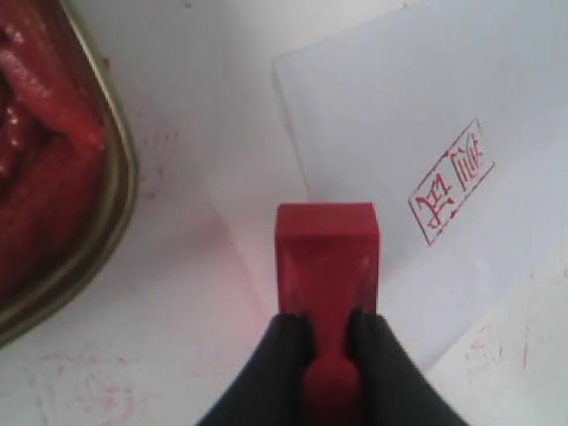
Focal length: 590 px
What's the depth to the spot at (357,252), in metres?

0.116 metres.

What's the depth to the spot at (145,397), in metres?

0.131 metres.

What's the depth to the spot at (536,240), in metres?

0.213 metres.

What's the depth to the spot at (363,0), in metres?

0.150 metres.

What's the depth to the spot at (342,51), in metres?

0.148 metres.

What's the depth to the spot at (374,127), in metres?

0.158 metres.

